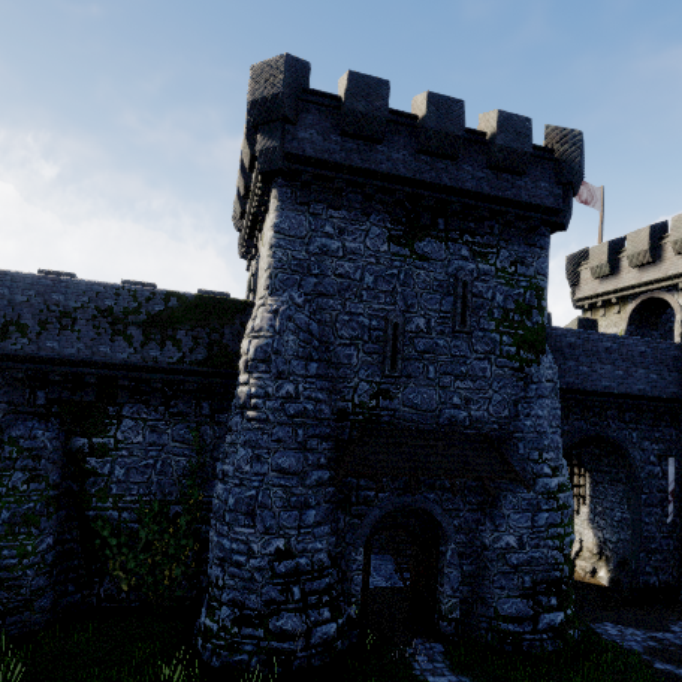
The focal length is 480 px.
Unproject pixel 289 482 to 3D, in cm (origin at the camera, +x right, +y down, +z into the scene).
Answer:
(-141, 387, 1295)

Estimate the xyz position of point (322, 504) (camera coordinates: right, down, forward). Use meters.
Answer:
(-0.54, 4.72, 13.61)

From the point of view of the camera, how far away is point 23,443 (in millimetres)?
14188

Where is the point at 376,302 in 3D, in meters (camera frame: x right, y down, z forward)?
(1.11, -1.19, 15.11)

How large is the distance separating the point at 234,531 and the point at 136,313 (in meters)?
7.71

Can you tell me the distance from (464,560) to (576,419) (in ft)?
29.8

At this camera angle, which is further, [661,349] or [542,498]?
[661,349]

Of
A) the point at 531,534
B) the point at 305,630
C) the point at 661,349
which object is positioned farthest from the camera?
the point at 661,349

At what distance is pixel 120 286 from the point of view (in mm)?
15663

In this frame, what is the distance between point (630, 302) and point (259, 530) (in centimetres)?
2314

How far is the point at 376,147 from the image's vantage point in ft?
49.5

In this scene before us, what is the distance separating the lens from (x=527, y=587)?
14.7 metres

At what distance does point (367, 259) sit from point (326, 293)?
1.75 meters

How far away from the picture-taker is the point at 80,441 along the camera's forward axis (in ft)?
50.3

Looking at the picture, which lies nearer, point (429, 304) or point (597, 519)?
point (429, 304)

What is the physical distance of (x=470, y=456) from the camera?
14.8m

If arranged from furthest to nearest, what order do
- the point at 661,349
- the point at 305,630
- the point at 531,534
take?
the point at 661,349 > the point at 531,534 > the point at 305,630

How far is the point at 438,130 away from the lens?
15159mm

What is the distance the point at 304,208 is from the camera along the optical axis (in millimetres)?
14804

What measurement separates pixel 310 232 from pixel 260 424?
596 centimetres

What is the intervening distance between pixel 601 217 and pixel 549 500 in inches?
814

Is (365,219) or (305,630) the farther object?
(365,219)

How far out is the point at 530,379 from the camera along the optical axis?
16.2m
